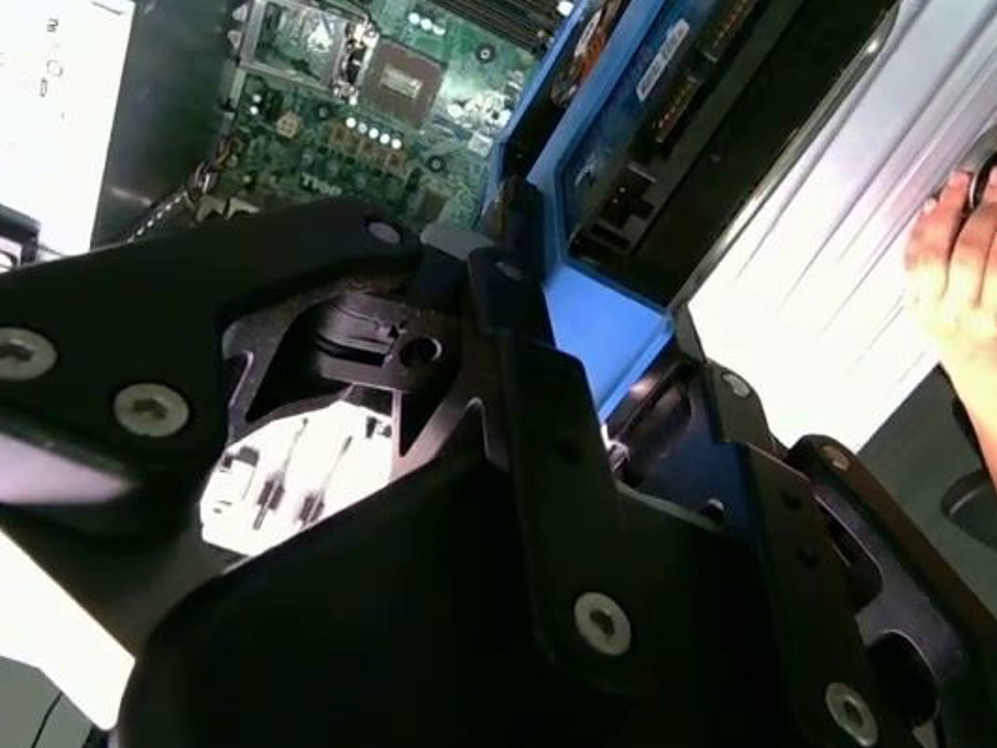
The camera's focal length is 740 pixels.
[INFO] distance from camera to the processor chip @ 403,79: 17.2 inches
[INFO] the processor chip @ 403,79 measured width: 1.6 inches
